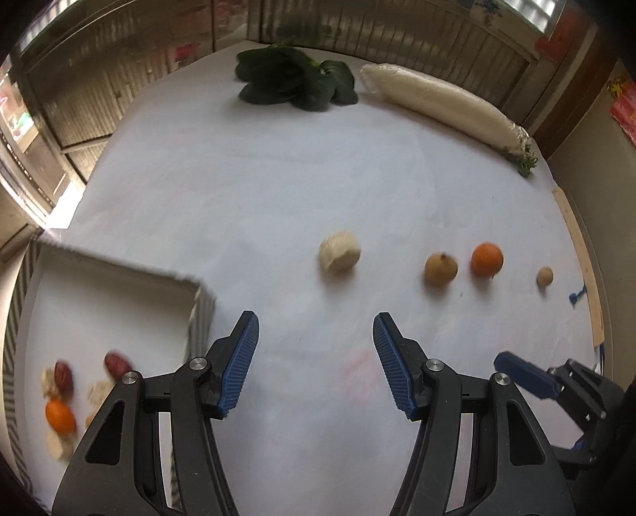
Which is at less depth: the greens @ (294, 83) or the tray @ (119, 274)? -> the tray
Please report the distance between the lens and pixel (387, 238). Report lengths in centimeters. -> 19.7 centimeters
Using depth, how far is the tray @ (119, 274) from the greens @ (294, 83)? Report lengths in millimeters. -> 292 millimeters
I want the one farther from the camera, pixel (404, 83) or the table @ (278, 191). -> pixel (404, 83)
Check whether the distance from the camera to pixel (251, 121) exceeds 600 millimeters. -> no
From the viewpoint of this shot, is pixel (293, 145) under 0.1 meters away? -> no
